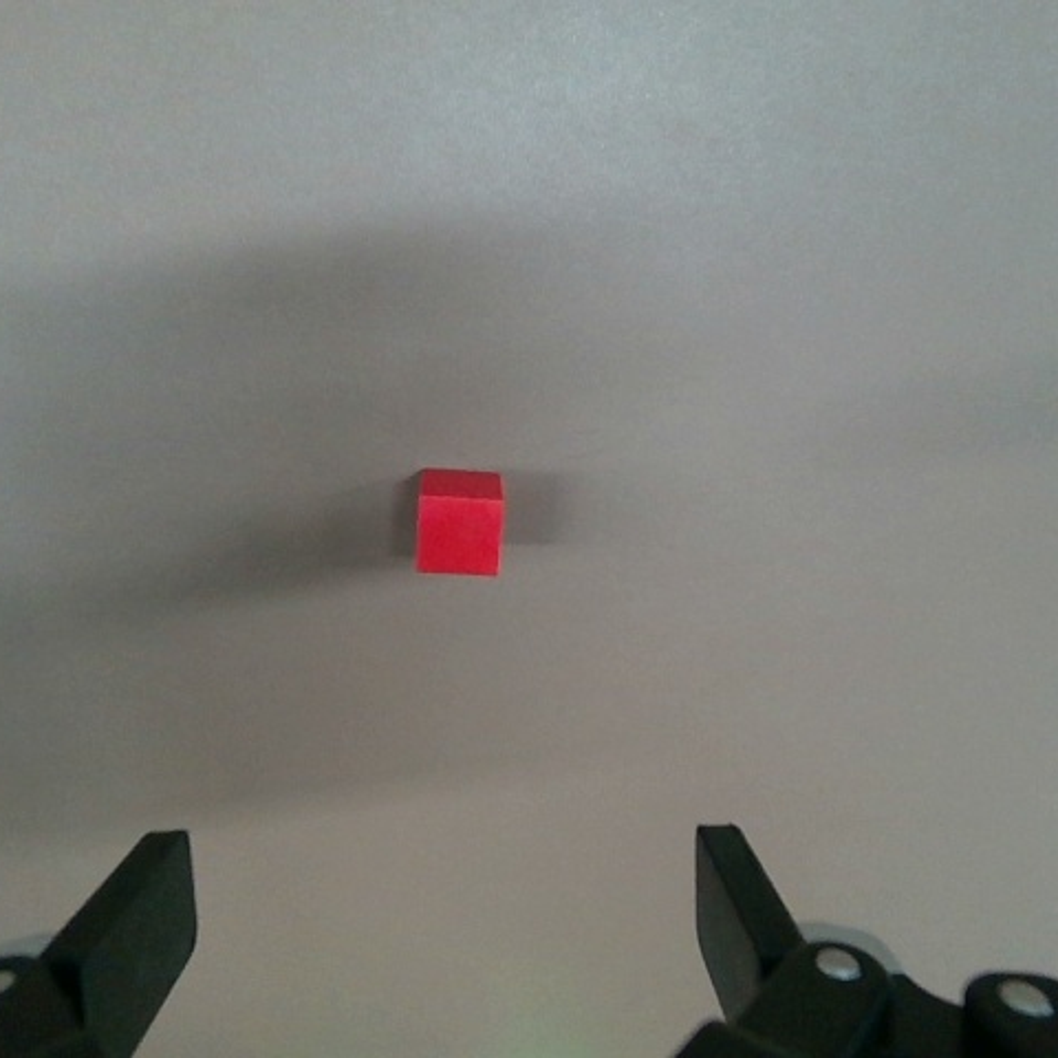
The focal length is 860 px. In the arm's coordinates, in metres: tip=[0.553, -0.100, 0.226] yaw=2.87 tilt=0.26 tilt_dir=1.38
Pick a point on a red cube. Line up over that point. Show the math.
Red cube: at (461, 521)
Where the gripper would land: (460, 498)
Gap right in the picture ≈ 0.000 m
Gap up in the picture ≈ -0.009 m
Picture right, in the arm's axes = (cos(yaw), sin(yaw)) = (cos(2.87), sin(2.87)) = (-0.963, 0.268)
Picture up, in the arm's axes = (-sin(yaw), cos(yaw)) = (-0.268, -0.963)
Move = gap right × picture right + gap up × picture up = 0.000 × (-0.963, 0.268) + (-0.009) × (-0.268, -0.963) = (0.002, 0.009) m
New position = tip + move = (0.553, -0.100) + (0.002, 0.009) = (0.555, -0.091) m
Distance to move = √(0.002² + 0.009²) = 0.009 m
Lined up before the move (within 0.02 m)? 0.009 < 0.02, so yes
